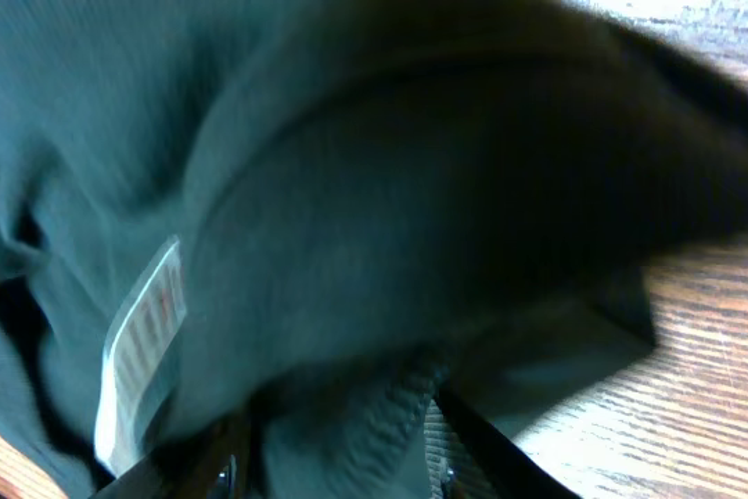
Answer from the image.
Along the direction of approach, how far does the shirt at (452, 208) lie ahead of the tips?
3.0 cm.
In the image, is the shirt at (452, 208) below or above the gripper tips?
Above.
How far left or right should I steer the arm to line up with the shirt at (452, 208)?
2.8 cm right.
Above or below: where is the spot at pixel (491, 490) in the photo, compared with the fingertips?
Below.
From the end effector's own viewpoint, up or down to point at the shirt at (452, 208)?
Up.
